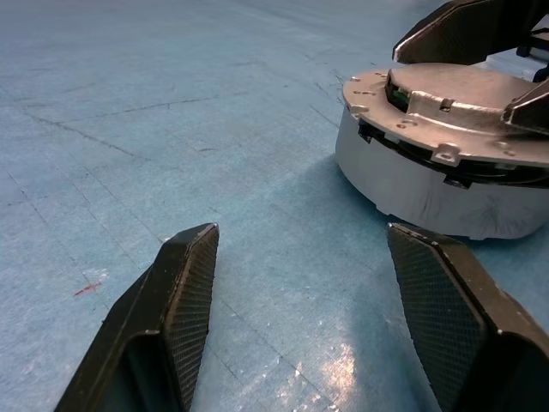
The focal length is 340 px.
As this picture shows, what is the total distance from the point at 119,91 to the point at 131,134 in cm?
5.4

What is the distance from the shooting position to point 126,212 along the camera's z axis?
0.413 ft

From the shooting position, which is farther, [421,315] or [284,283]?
[284,283]

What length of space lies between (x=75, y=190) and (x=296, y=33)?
308 mm

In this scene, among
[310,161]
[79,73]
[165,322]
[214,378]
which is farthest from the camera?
[79,73]

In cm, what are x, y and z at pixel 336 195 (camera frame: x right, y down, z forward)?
(2.8, -0.6, 14.7)

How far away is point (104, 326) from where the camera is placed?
2.49 inches

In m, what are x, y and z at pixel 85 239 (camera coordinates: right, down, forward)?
(-0.064, 0.010, 0.114)

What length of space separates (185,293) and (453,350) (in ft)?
0.190

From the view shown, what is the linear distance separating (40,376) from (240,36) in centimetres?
32.4

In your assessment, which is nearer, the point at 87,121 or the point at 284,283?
the point at 284,283

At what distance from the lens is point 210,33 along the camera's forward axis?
1.067ft

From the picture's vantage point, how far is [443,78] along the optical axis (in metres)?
0.126

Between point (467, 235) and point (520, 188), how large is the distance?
0.026 m

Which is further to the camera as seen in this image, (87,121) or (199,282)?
(87,121)

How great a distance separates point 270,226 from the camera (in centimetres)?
12.8

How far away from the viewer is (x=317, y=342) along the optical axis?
95 mm

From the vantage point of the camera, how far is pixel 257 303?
102 mm

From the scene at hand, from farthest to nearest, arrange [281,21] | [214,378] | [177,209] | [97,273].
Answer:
[281,21]
[177,209]
[97,273]
[214,378]

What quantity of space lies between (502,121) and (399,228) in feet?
0.163

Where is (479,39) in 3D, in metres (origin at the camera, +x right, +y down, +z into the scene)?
(0.095, -0.079, 0.152)

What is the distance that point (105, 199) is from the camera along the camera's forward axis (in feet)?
0.426

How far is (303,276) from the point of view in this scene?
0.366ft
